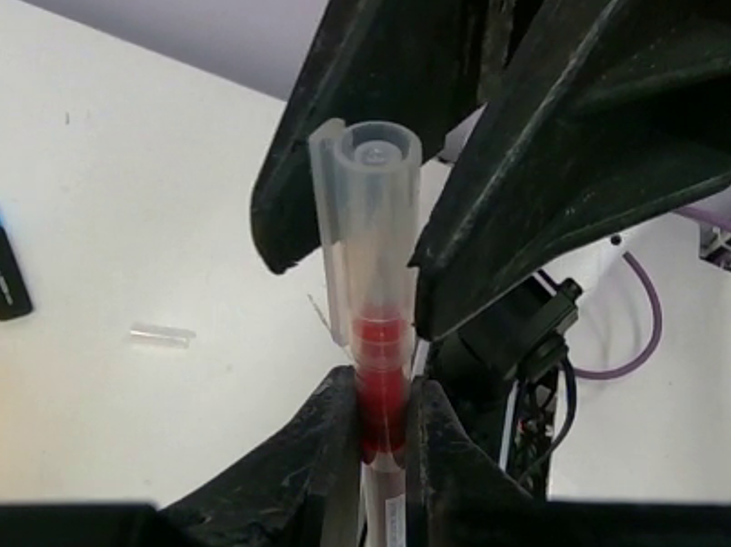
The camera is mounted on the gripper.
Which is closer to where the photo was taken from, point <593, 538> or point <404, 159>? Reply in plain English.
Point <593, 538> is closest.
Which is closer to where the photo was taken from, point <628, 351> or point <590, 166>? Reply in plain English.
Point <590, 166> is closest.
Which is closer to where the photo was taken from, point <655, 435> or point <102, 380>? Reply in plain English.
Point <102, 380> is closest.
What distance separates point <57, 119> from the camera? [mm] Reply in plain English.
I'd say 633 millimetres.
